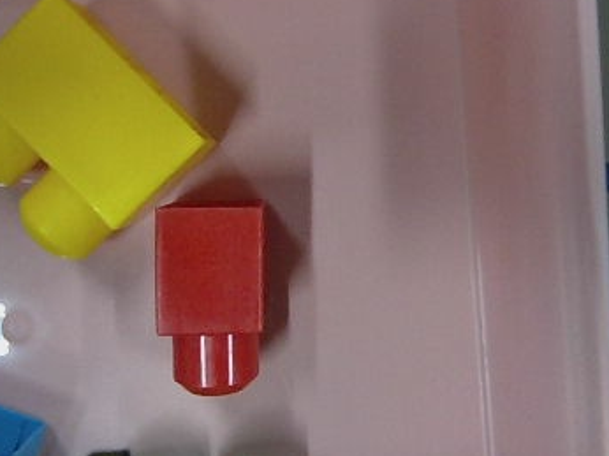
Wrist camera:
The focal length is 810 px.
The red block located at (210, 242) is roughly 3.1 centimeters across.
